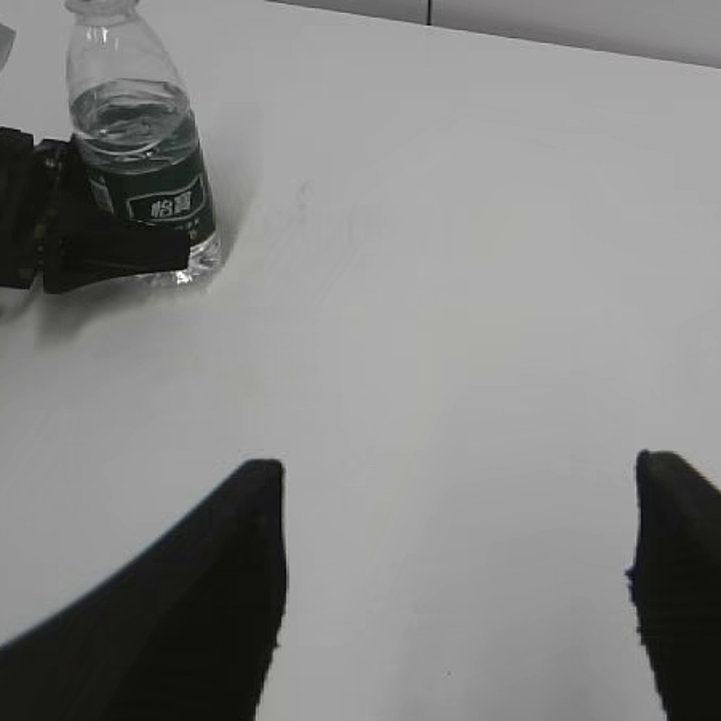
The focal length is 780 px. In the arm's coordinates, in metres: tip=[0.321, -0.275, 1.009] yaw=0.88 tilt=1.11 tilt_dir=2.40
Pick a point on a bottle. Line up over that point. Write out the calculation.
Bottle: at (138, 152)
Spot straight below the gripper: below the picture
Gap right in the picture ≈ -0.139 m
Gap up in the picture ≈ 0.267 m
Picture right, in the arm's axes = (cos(yaw), sin(yaw)) = (cos(0.88), sin(0.88)) = (0.637, 0.771)
Picture up, in the arm's axes = (-sin(yaw), cos(yaw)) = (-0.771, 0.637)
Move = gap right × picture right + gap up × picture up = -0.139 × (0.637, 0.771) + 0.267 × (-0.771, 0.637) = (-0.294, 0.063) m
Goal = tip + move = (0.321, -0.275) + (-0.294, 0.063) = (0.027, -0.212) m
Length of the move = √((-0.294)² + 0.063²) = 0.301 m
Lined up before the move (within 0.02 m)? 0.301 ≥ 0.02, so no
